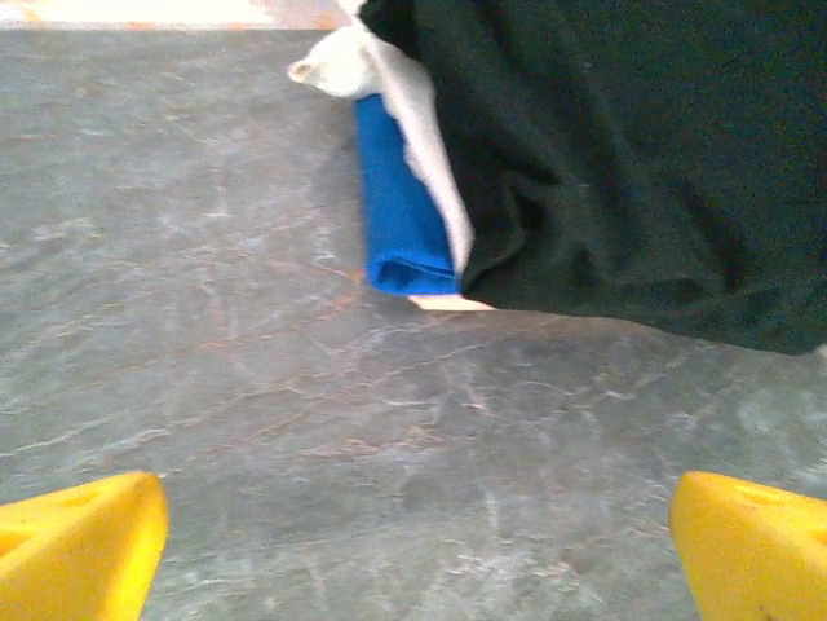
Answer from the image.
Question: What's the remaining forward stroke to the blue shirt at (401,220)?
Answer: Approx. 0.127 metres

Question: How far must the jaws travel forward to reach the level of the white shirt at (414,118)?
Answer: Approx. 0.169 metres

